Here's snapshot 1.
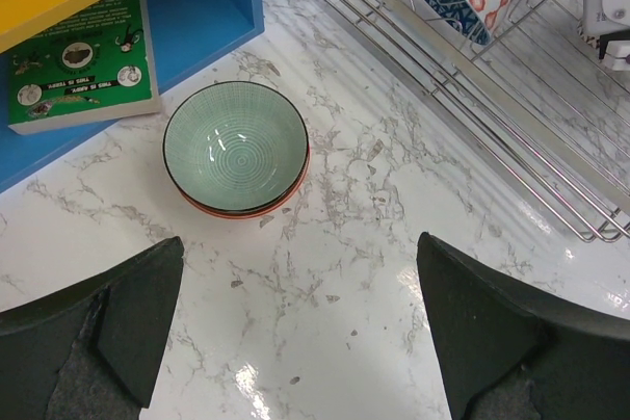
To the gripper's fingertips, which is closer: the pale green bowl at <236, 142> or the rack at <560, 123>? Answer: pale green bowl
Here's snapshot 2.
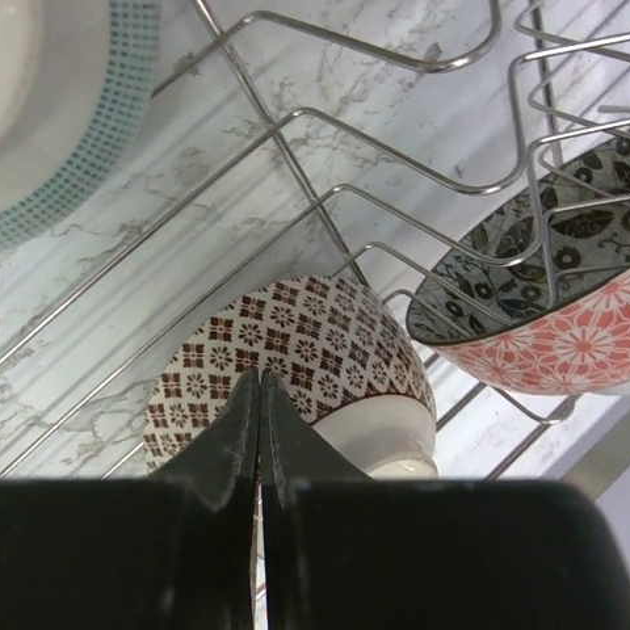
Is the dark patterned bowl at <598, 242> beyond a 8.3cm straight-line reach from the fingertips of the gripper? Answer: yes
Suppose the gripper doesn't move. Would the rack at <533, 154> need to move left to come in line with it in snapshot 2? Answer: yes
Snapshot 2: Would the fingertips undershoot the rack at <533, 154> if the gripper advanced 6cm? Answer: yes
